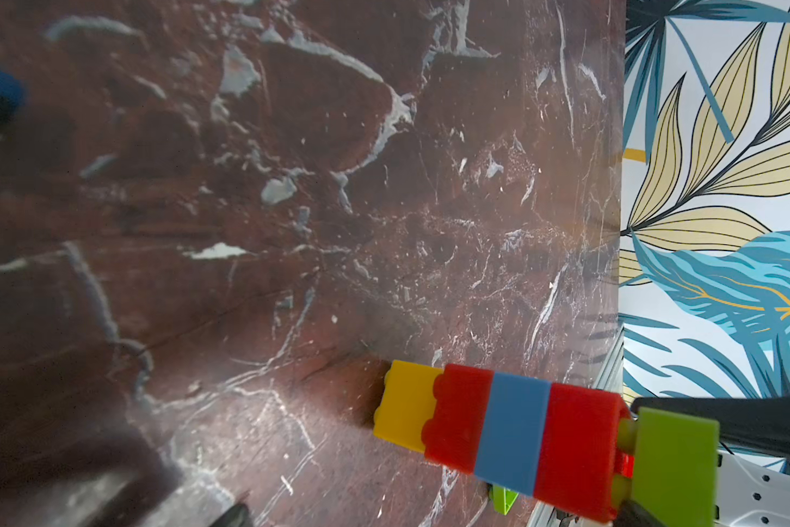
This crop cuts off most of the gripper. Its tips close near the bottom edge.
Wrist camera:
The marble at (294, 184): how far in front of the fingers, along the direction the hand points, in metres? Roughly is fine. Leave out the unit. 0.07
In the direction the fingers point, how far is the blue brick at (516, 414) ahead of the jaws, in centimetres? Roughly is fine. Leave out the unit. 3
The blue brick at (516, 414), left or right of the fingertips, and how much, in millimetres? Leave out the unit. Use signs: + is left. -28
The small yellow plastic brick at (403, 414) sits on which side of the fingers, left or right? left
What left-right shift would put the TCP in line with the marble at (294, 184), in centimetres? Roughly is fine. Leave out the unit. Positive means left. 5
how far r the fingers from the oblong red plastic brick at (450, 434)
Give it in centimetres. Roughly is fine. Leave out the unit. 4
